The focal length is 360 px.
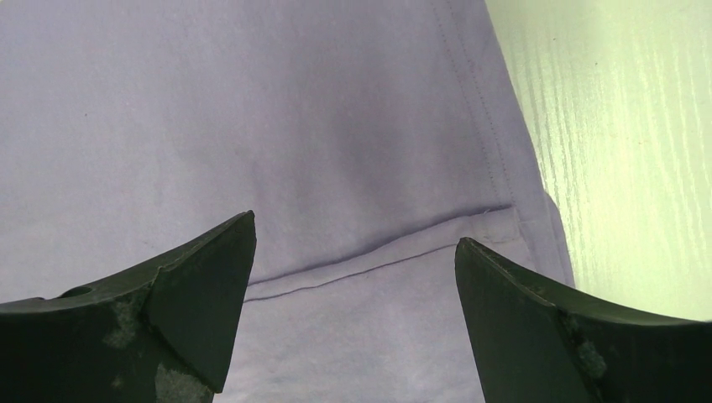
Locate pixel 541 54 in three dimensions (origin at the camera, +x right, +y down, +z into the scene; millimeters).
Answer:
(82, -66, 161)

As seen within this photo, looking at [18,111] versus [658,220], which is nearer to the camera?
[658,220]

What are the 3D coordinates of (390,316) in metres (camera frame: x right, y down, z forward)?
(0.018, 0.064, 0.207)

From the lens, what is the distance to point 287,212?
204 mm

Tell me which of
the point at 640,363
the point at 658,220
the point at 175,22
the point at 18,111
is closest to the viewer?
the point at 640,363

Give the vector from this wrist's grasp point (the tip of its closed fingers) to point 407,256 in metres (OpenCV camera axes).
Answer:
(0.030, 0.012, 0.045)

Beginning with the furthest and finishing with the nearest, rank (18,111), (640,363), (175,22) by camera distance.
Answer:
1. (18,111)
2. (175,22)
3. (640,363)

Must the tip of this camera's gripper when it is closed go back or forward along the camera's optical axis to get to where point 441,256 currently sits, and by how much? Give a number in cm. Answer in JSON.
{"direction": "forward", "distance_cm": 4.1}

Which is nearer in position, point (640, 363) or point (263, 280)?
point (640, 363)

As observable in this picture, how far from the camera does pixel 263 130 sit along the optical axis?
0.639 ft

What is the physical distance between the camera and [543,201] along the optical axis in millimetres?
171

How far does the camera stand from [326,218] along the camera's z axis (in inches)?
7.88

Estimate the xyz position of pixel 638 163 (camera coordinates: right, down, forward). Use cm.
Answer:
(12.8, -1.8, 16.4)

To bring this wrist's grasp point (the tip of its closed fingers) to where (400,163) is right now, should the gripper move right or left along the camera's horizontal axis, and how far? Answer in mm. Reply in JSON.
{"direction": "right", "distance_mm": 25}

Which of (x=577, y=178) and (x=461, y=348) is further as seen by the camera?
(x=461, y=348)

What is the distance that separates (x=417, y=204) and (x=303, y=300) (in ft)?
0.295

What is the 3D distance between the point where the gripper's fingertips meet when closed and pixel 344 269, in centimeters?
5.9

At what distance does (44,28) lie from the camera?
206mm

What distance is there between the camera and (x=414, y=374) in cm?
21.3

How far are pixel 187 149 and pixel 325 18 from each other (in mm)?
105

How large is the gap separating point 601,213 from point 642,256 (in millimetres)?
29

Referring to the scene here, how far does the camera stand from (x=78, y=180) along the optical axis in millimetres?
228

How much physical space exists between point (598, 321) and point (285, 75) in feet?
0.556

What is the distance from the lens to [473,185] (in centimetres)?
17.9

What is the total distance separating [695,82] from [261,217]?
214mm

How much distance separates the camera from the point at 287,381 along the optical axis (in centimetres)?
23.3
